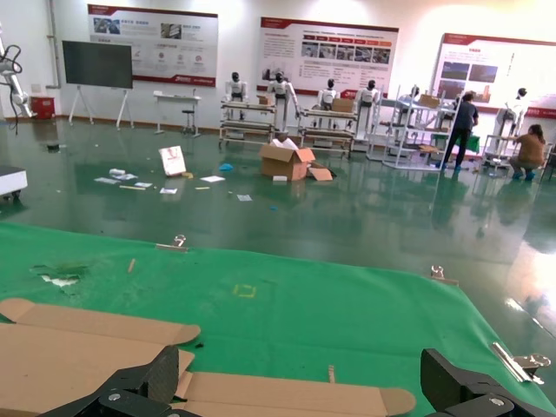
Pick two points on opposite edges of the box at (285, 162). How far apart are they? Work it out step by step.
Physical span ≈ 57.7 cm
Endpoints: (262, 160), (306, 165)
Span in the image = √((306 - 262)² + (165 - 160)²) = 44 px
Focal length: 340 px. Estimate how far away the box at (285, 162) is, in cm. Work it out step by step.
Depth = focal length · physical span / span in the image = 340 · 57.7 / 44 = 445.9 cm
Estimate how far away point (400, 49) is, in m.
4.161
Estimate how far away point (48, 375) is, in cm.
37.5
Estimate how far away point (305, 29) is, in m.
4.251
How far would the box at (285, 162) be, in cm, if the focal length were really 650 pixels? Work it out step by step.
Depth = focal length · physical span / span in the image = 650 · 57.7 / 44 = 852.4 cm
